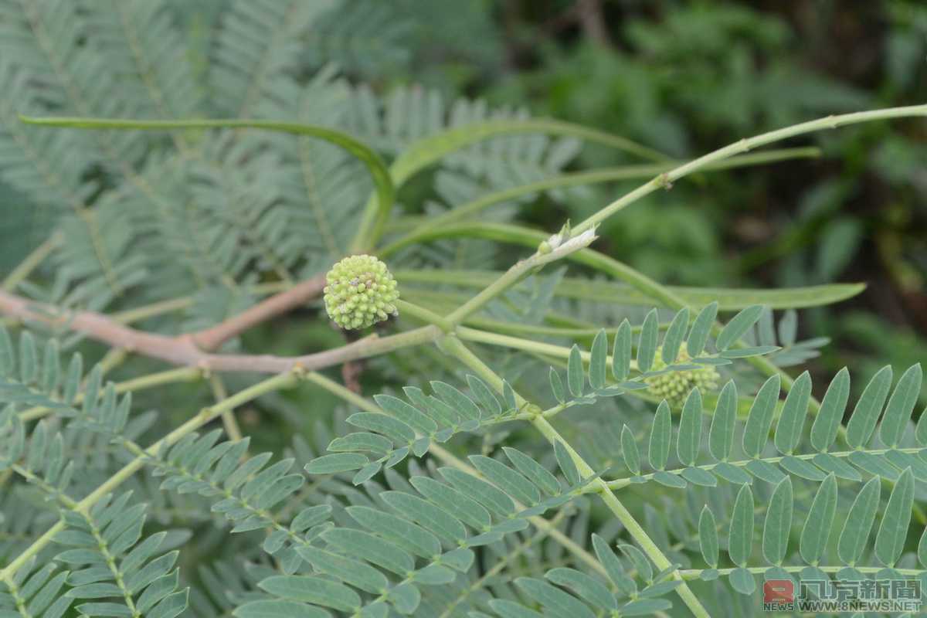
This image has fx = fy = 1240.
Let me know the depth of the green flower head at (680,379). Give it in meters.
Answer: About 0.184 meters.
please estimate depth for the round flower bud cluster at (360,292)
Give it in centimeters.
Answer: That's 16.7 centimeters.
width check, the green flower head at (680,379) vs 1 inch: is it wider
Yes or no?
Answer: no
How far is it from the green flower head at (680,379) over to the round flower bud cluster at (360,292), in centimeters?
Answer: About 5.1 centimeters, straight-line.
